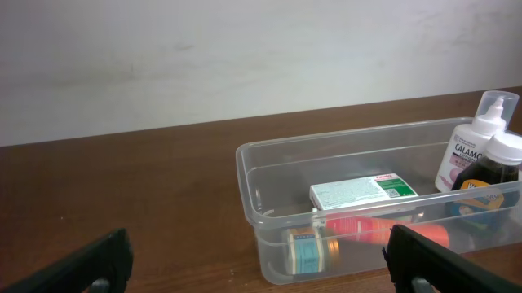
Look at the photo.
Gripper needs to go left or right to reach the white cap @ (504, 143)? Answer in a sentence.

With the gripper as reference, the white cap @ (504, 143) sits to the right.

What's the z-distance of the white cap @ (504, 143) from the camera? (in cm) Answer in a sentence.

The depth of the white cap @ (504, 143) is 25.4 centimetres.

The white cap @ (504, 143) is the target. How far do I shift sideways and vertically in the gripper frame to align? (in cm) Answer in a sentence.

To center the white cap @ (504, 143) on the tool axis, the gripper moves 23.6 centimetres right and 3.7 centimetres down.

